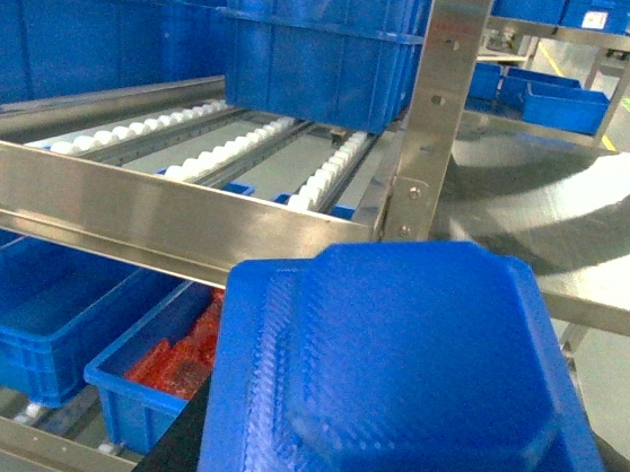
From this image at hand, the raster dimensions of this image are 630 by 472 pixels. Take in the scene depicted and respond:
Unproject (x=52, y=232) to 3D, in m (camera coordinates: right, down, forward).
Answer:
(-0.275, -0.004, 0.483)

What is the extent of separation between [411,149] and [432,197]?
5.7cm

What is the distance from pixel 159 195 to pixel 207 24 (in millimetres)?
746

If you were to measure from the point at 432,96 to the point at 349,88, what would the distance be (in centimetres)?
39.5

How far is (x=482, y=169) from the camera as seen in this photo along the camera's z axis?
86.0 centimetres

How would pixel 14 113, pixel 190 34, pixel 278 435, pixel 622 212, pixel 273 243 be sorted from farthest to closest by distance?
pixel 190 34, pixel 622 212, pixel 14 113, pixel 273 243, pixel 278 435

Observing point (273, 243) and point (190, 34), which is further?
point (190, 34)

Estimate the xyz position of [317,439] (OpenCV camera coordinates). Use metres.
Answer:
(0.000, 0.027, 0.060)

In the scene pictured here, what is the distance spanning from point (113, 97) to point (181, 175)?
302mm

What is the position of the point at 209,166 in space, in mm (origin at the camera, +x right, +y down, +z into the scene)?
(-129, -85, 565)

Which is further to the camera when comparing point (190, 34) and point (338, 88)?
point (190, 34)

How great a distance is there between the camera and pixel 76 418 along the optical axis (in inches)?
31.50

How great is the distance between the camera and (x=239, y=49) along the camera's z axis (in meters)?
0.85

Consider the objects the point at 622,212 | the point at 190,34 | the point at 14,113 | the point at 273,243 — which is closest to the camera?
the point at 273,243

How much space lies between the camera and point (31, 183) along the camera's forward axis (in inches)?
18.45

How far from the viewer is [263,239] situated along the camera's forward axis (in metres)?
0.41

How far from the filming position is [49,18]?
639 millimetres

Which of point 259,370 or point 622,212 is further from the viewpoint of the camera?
point 622,212

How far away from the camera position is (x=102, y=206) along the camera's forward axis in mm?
456

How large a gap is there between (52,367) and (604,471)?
2.956 feet

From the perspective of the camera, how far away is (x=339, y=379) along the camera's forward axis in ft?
0.21

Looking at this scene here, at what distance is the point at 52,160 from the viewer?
44.7 cm

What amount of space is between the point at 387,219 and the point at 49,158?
349 millimetres
